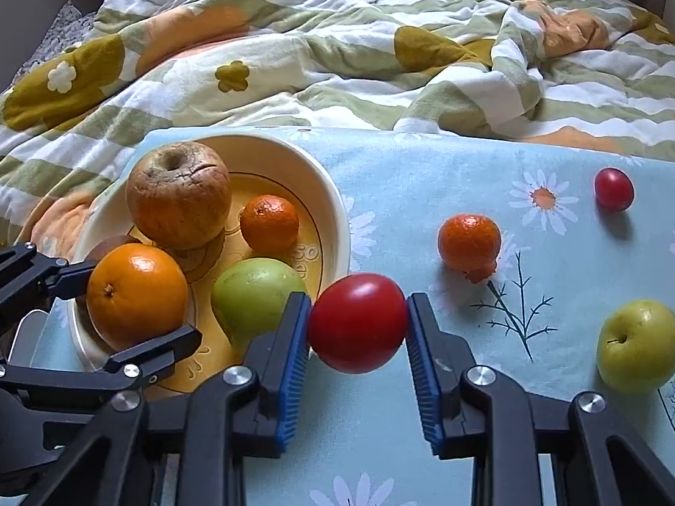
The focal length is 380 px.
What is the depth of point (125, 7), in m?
0.758
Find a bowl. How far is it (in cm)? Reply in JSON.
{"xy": [263, 165], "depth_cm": 26.6}
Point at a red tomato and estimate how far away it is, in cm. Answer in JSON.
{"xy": [359, 318], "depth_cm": 10.5}
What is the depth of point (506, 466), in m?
0.052
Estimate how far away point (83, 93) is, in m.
0.641
